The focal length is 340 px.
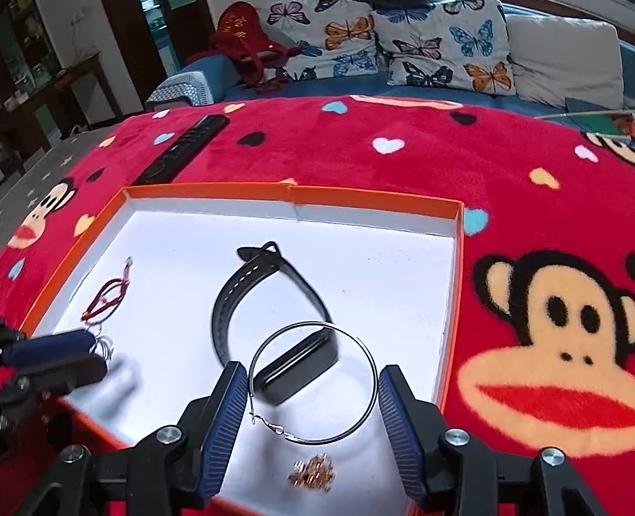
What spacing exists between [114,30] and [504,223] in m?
2.72

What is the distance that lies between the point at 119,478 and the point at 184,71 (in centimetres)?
151.3

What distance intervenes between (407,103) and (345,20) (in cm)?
127.1

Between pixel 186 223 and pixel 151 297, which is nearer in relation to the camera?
pixel 151 297

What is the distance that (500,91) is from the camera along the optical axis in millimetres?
1118

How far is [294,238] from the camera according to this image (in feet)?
0.77

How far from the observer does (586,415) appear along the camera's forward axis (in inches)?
4.82

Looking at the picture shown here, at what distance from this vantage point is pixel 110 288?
237 mm

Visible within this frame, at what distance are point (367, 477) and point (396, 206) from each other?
0.515 ft

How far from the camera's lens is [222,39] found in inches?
51.00

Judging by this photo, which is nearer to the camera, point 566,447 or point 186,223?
point 566,447

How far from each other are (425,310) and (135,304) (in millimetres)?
198

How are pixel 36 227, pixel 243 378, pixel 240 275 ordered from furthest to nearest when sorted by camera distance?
pixel 36 227
pixel 240 275
pixel 243 378

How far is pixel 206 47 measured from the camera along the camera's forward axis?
2119mm

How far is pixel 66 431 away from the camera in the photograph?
0.525ft

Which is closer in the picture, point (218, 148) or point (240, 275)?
point (240, 275)

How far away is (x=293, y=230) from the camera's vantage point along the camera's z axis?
0.788 feet

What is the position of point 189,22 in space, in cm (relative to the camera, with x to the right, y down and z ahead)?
(-95.3, -181.8, 198.5)

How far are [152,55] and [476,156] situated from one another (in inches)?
109.28

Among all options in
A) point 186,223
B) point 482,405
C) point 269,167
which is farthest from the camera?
point 269,167

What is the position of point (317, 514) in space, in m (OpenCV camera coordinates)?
(0.001, 0.113, 0.119)

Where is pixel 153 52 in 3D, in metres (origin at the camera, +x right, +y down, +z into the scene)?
(-1.274, -1.658, 2.098)

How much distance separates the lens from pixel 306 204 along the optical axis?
23.4cm
